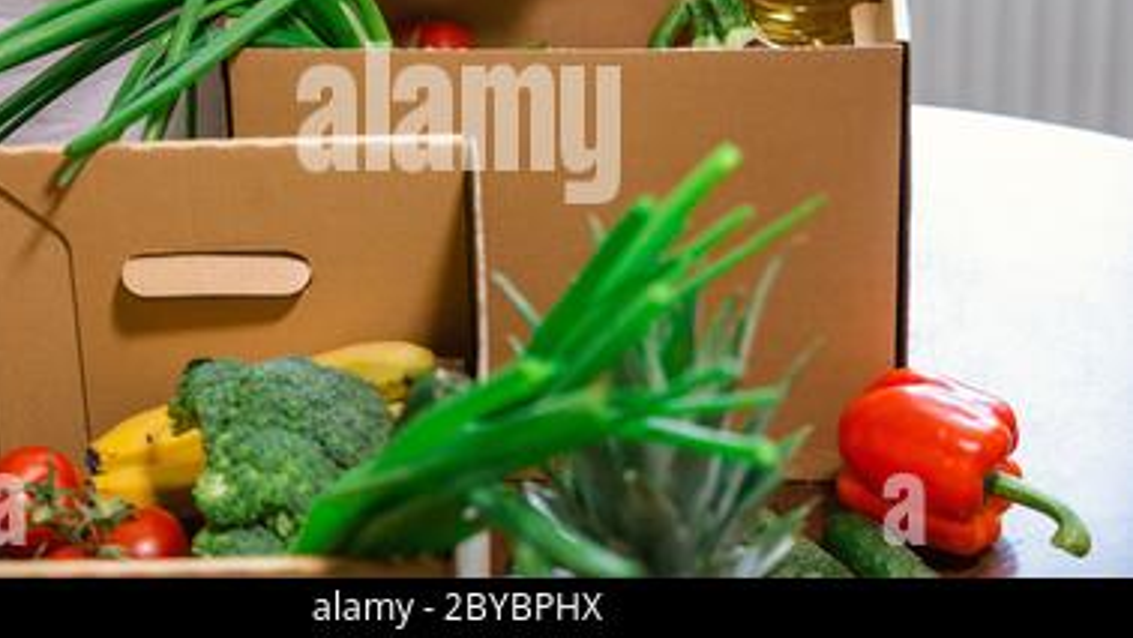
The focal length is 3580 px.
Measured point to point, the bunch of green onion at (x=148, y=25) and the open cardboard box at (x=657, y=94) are one foot apart.
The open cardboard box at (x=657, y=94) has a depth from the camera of six feet.
